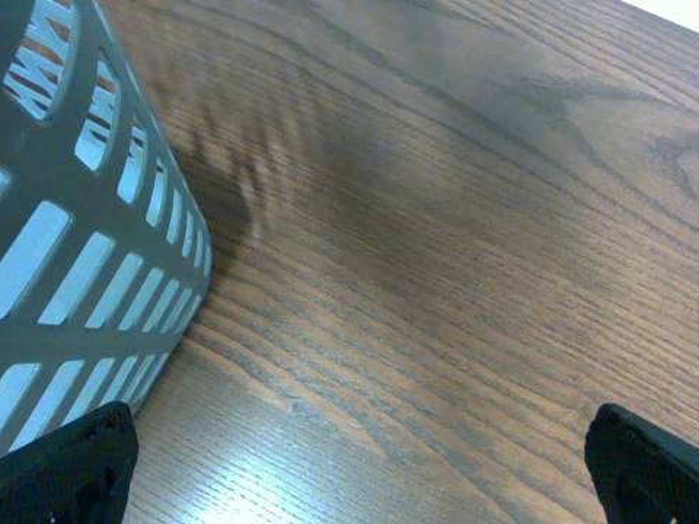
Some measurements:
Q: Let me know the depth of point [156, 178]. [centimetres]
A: Approximately 14.2 centimetres.
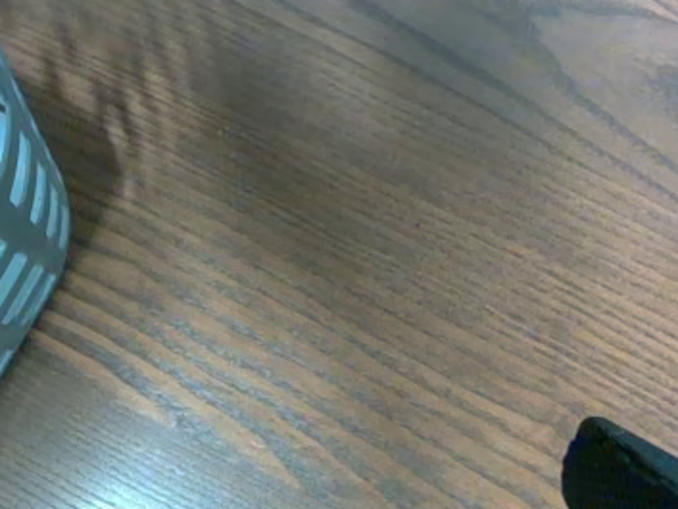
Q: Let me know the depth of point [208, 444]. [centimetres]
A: Approximately 26.6 centimetres.
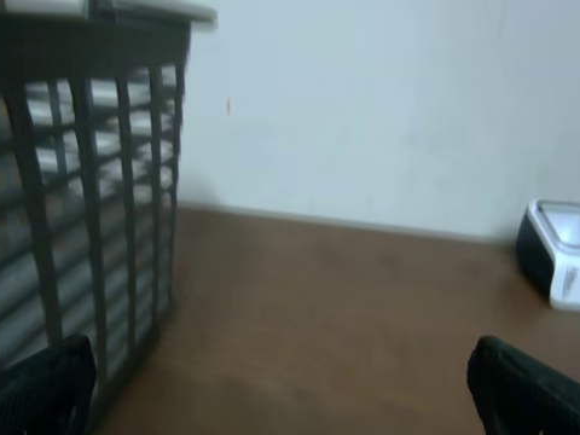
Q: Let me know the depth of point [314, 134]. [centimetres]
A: Approximately 58.6 centimetres.
